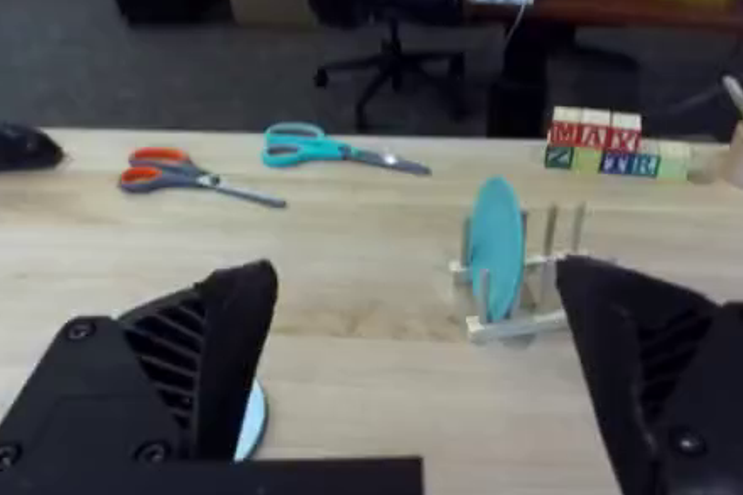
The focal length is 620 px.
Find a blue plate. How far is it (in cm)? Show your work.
Pixel: (497, 232)
Endpoints: (497, 178), (497, 320)
Size in the image = 320 − 178 = 142 px
Real size ≈ 11.0 cm
Distance from the camera = focal length × real size / size in the image = 620 × 11.0 / 142 = 48.0 cm
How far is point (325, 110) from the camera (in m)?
2.617
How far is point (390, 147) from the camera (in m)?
0.727
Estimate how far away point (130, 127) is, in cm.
256.1
